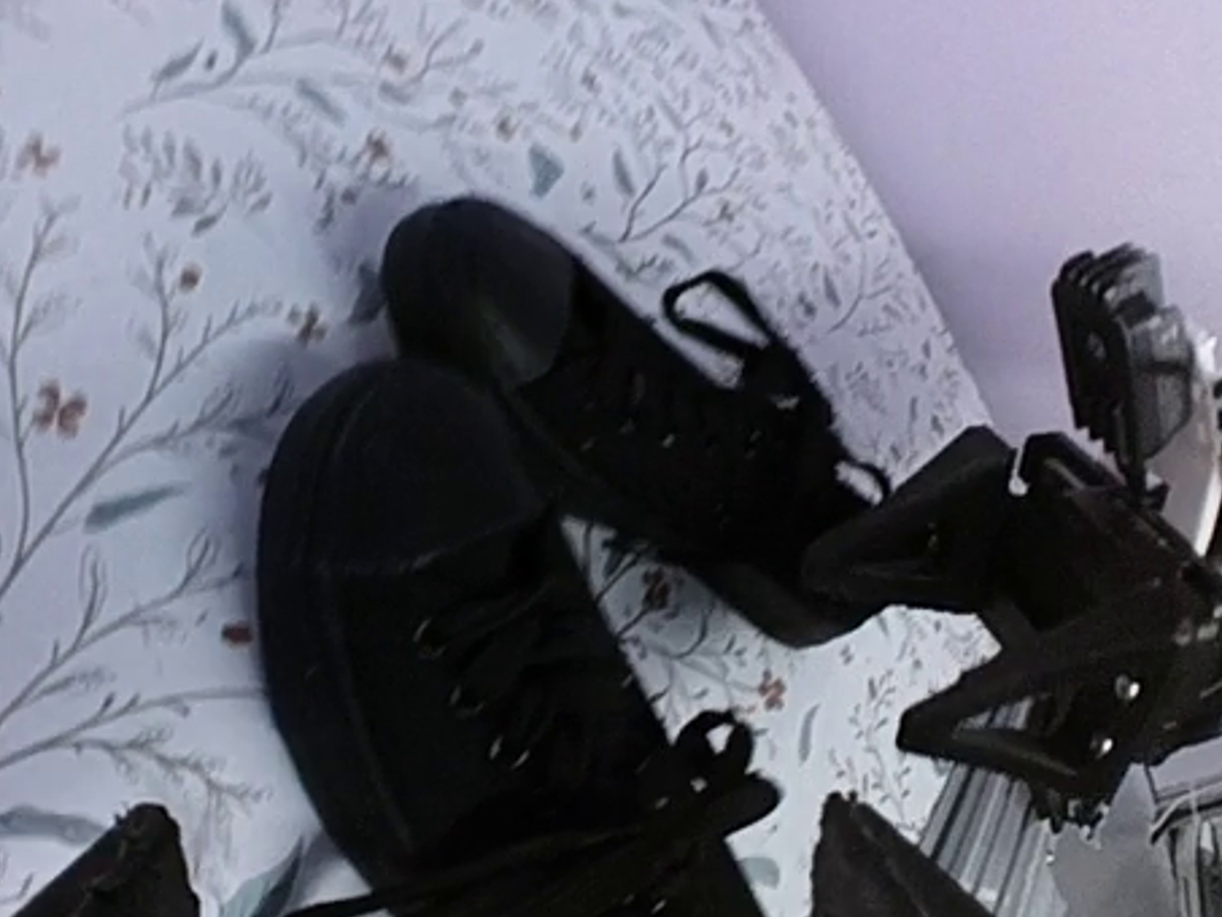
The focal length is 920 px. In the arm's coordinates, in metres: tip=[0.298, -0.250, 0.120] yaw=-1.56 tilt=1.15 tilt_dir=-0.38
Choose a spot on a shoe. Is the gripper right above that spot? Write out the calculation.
Shoe: at (486, 761)
Spot straight below the gripper: (140, 859)
Gap right in the picture ≈ 0.067 m
Gap up in the picture ≈ 0.029 m
Picture right, in the arm's axes = (cos(yaw), sin(yaw)) = (cos(-1.56), sin(-1.56)) = (0.011, -1.000)
Picture up, in the arm's axes = (-sin(yaw), cos(yaw)) = (1.000, 0.011)
Move = gap right × picture right + gap up × picture up = 0.067 × (0.011, -1.000) + 0.029 × (1.000, 0.011) = (0.030, -0.067) m
Target = tip + move = (0.298, -0.250) + (0.030, -0.067) = (0.328, -0.317) m
Length of the move = √(0.030² + (-0.067)²) = 0.073 m
Lined up (within 0.02 m)? 0.073 ≥ 0.02, so no
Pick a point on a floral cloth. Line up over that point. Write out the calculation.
Floral cloth: at (60, 74)
Spot straight below the gripper: (140, 859)
Gap right in the picture ≈ -0.069 m
Gap up in the picture ≈ 0.203 m
Picture right, in the arm's axes = (cos(yaw), sin(yaw)) = (cos(-1.56), sin(-1.56)) = (0.011, -1.000)
Picture up, in the arm's axes = (-sin(yaw), cos(yaw)) = (1.000, 0.011)
Move = gap right × picture right + gap up × picture up = -0.069 × (0.011, -1.000) + 0.203 × (1.000, 0.011) = (0.202, 0.071) m
Target = tip + move = (0.298, -0.250) + (0.202, 0.071) = (0.500, -0.179) m
Length of the move = √(0.202² + 0.071²) = 0.214 m
Lined up before moving (within 0.02 m)? 0.214 ≥ 0.02, so no
